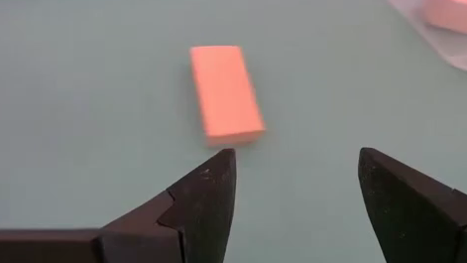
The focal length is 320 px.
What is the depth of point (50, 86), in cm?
17.6
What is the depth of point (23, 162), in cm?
15.4
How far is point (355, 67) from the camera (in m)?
0.25
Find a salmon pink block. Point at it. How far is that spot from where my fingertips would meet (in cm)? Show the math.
Where the fingertips would meet: pixel (296, 167), depth ≈ 11.0 cm
Salmon pink block: pixel (229, 109), depth ≈ 18.3 cm
Ahead = object depth - fingertip depth = 18.3 - 11.0 = 7.3 cm
Right of the fingertips ≈ -3.1 cm
Down from the fingertips ≈ -2.0 cm
Straight-line distance = sqrt(ahead^2 + right^2 + down^2) = sqrt(7.3^2 + (-3.1)^2 + (-2.0)^2) = 8.2 cm
